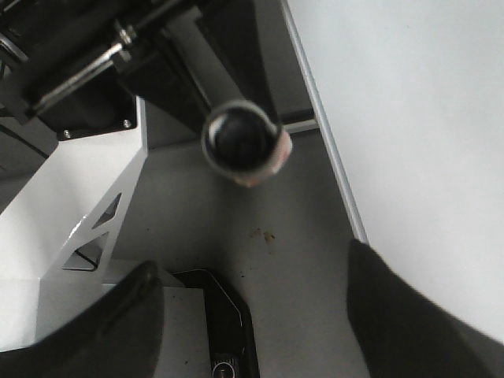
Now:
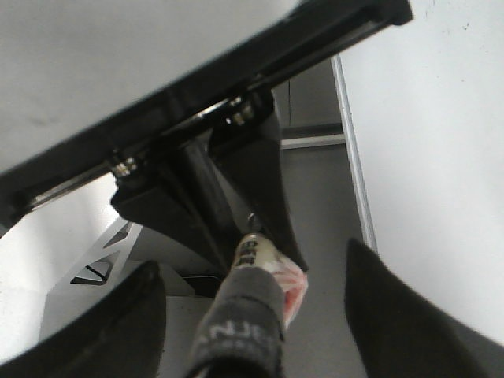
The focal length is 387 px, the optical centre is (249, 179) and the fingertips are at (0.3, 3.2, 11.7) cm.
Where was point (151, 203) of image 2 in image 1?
[152, 71]
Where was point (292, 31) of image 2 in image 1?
out of view
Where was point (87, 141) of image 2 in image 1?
[89, 11]
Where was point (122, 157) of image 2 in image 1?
[123, 23]
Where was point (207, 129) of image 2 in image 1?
[192, 6]
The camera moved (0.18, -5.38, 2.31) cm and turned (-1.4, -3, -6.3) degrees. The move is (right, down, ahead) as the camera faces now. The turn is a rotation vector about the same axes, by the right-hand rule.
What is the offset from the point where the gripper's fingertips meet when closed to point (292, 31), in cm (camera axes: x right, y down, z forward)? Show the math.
Match in image 1: out of view, so can't triangulate
Estimated depth ≈ 10.1 cm
Right of the camera = (x - centre x) · depth / focal length = (292 - 249) · 10.1 / 387 = 1.1 cm
Down from the camera = (y - centre y) · depth / focal length = (31 - 179) · 10.1 / 387 = -3.9 cm
From the fingertips = (right, down, depth) - fingertips = (1.1, -3.9, 10.1) - (0.3, 3.2, 11.7) = (0.8, -7.1, -1.6) cm
Would closing now pinch that exact spot? no
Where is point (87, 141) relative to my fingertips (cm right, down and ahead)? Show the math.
Match in image 1: (89, 11)
Lens distortion: small
Corrected for the turn = (89, 11) rotated by (1.4, 3, 6.3) degrees = (130, -12)
Shift in y = -12 - 141 = -153 px
Pixels from centre = -12 - 179 = -191 px
Depth = (focal length · move down - pixels from centre · move ahead) / shift = (387 · (-5.38) - (-191) · 2.31) / (-153) = (-2082.06 - (-441.21)) / (-153) = -1640.85 / (-153) = 10.7 cm
Right of the camera = (x - centre x) · depth / focal length = (87 - 249) · 10.7 / 387 = -4.5 cm
Down from the camera = (y - centre y) · depth / focal length = (141 - 179) · 10.7 / 387 = -1.1 cm
From the fingertips = (right, down, depth) - fingertips = (-4.5, -1.1, 10.7) - (0.3, 3.2, 11.7) = (-4.8, -4.3, -1.0) cm
Would closing now pinch that exact spot? no
